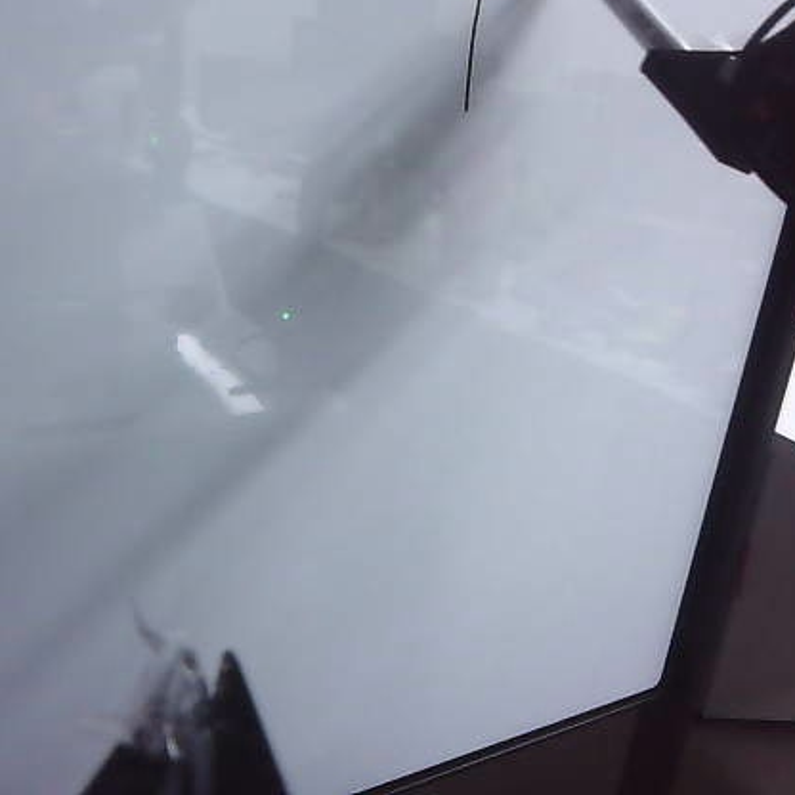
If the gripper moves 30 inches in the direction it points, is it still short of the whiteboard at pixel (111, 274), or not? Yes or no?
no

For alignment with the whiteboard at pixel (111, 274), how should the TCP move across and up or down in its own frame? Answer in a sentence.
It's 3 inches left and 3 inches down in the gripper's frame.

